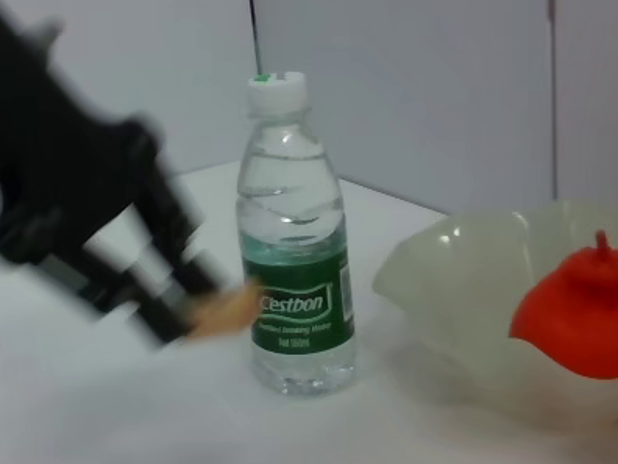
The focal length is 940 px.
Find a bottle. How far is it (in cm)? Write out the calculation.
Position in the image: (294, 260)
Endpoints: (279, 76), (306, 394)
Apparent size = √((306 - 279)² + (394 - 76)²) = 319 px
Actual size ≈ 18.2 cm
Depth = focal length × actual size / apparent size = 940 × 18.2 / 319 = 53.6 cm
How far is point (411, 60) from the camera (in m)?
0.768
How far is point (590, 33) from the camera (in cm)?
60.1
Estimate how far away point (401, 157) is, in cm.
81.4
